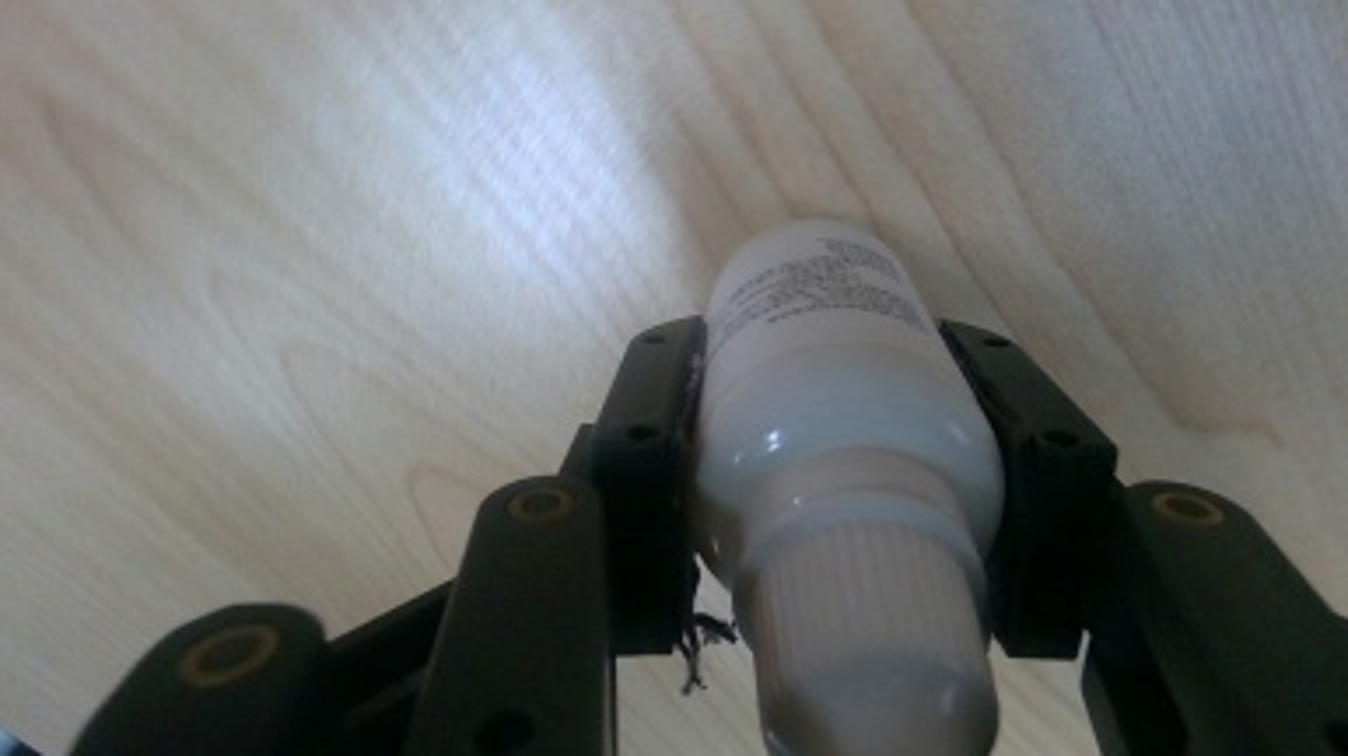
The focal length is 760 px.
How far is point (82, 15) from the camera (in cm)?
10.5
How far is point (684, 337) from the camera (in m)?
0.114
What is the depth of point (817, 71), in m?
0.107
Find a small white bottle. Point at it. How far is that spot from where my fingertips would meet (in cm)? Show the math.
Where the fingertips would meet: at (801, 393), depth ≈ 11.2 cm
Small white bottle: at (842, 404), depth ≈ 7.3 cm
Ahead = object depth - fingertip depth = 7.3 - 11.2 = -3.9 cm
Right of the fingertips ≈ 0.1 cm
Down from the fingertips ≈ -0.1 cm
Straight-line distance = √(ahead² + right² + down²) = √((-3.9)² + 0.1² + (-0.1)²) = 3.9 cm
